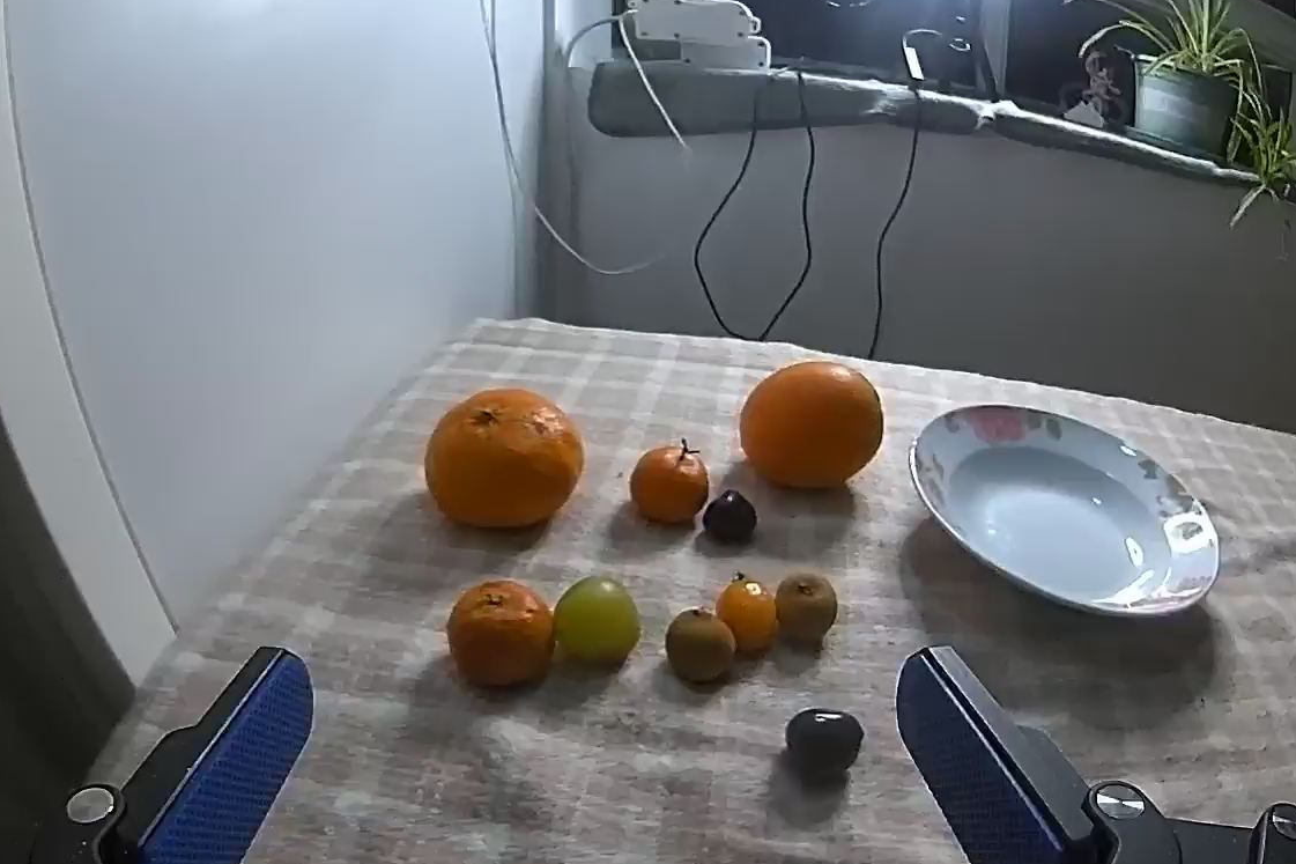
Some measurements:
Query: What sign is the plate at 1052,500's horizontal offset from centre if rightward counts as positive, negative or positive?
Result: positive
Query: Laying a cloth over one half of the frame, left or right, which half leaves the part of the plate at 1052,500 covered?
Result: right
